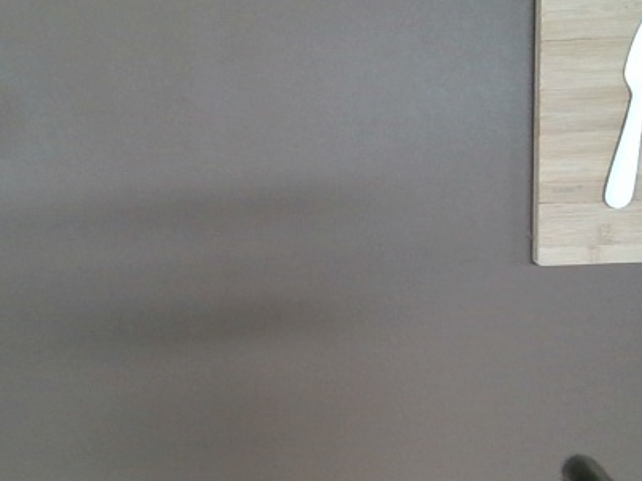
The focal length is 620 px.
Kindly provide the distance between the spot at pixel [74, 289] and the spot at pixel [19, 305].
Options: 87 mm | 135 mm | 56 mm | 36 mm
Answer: 56 mm
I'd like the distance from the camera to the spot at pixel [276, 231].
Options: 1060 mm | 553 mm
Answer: 553 mm
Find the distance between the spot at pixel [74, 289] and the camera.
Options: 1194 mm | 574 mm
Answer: 574 mm
